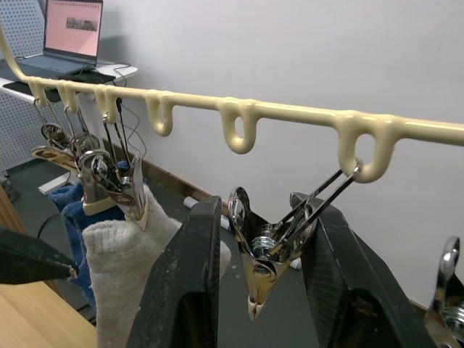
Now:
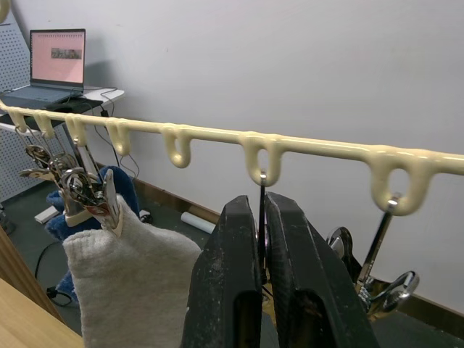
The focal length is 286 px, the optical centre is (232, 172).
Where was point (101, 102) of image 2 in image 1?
[113, 78]
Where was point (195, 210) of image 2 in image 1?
[198, 196]
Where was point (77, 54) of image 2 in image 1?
[93, 25]
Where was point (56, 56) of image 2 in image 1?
[71, 26]
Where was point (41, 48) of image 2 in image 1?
[57, 16]
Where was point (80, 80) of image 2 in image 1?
[94, 53]
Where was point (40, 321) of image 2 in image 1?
[39, 295]
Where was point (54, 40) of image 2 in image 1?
[70, 10]
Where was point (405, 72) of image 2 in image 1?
[432, 74]
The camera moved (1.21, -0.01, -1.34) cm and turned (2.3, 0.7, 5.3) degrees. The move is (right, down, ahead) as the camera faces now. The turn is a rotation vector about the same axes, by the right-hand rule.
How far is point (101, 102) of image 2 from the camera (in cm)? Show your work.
Same point in image 1: (113, 78)
Lens distortion: small
Corrected for the turn = (113, 78) rotated by (-2.3, -0.7, -5.3) degrees = (103, 102)
Shift in x = 103 − 101 = 2 px, too small to triangulate
Depth by eye ≈ 90.6 cm
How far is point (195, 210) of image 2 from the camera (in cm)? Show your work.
Same point in image 1: (198, 196)
Lens distortion: small
Corrected for the turn = (198, 196) rotated by (-2.3, -0.7, -5.3) degrees = (197, 211)
Shift in x = 197 − 195 = 2 px, too small to triangulate
Depth by eye ≈ 126.5 cm
